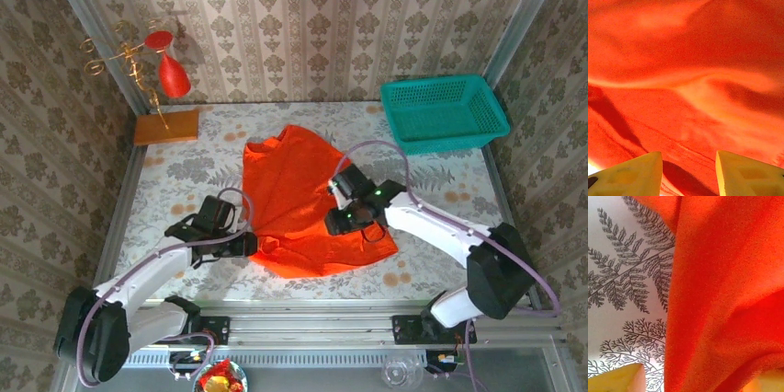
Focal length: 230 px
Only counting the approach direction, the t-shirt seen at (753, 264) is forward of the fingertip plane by 0.039 m.
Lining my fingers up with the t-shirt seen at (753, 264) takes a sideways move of 0.029 m right.
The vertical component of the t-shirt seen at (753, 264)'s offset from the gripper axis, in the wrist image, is 0.032 m up.
